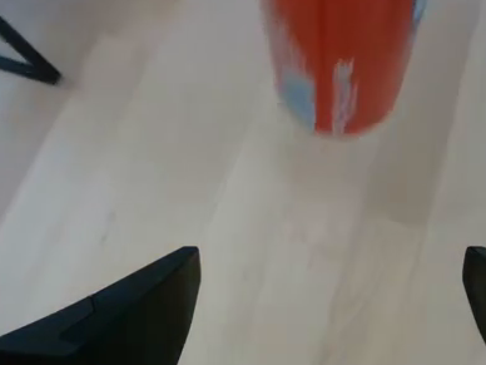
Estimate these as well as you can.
Operator: In the approach direction, what's the distance between the fingertips and the red can?
Robot: About 76 millimetres
Operator: Say whether I should move up or down, in my camera's view, to point at the red can.
Robot: Up
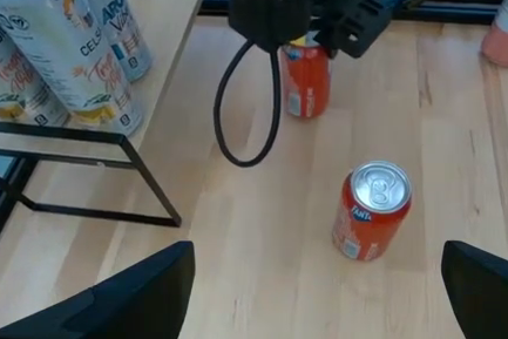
Operator: In the approach direction, what's the distance between the fingertips and the white can at (36, 4)?
Robot: About 156 millimetres
Operator: Say whether I should move up or down, in my camera's view, to point at the white can at (36, 4).
Robot: Up
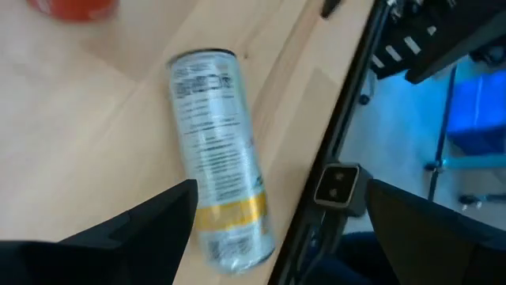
Operator: In the approach direction, what's the distance between the fingertips and the can at (208, 93)?
Robot: About 83 millimetres
Operator: Say whether I should move up or down, in my camera's view, to point at the can at (208, 93).
Robot: Up
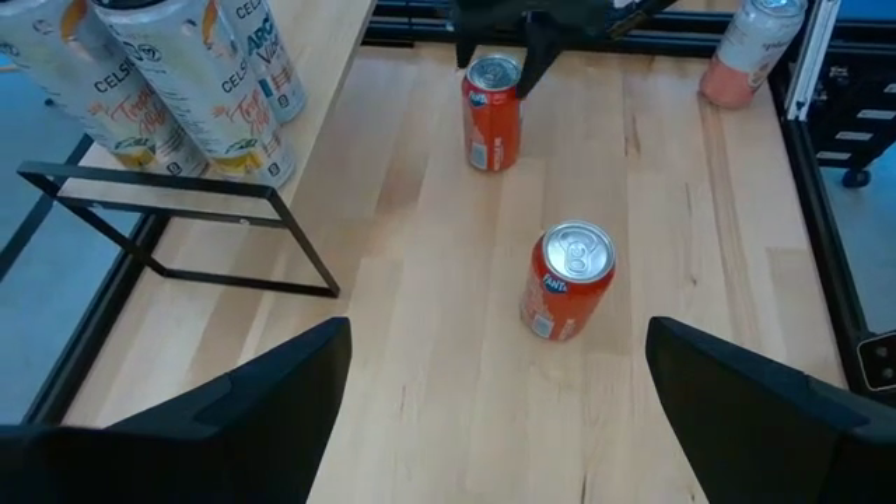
Operator: In the approach direction, what's the distance between the fingertips and the white can at (172, 32)?
Robot: About 158 millimetres
Operator: Say whether I should move up or down, in my camera's view, to point at the white can at (172, 32).
Robot: Up
